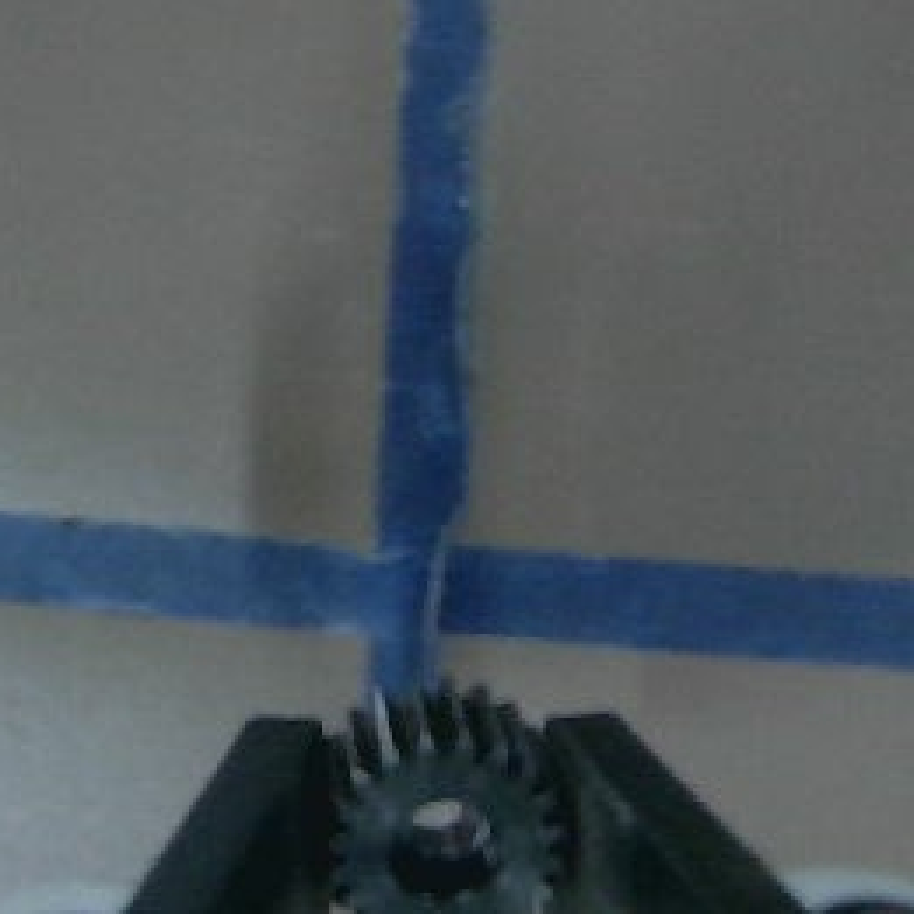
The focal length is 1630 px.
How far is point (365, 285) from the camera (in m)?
0.186
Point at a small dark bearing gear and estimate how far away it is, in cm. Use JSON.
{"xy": [453, 838], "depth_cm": 14.2}
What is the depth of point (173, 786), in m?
0.187
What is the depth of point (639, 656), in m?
0.184
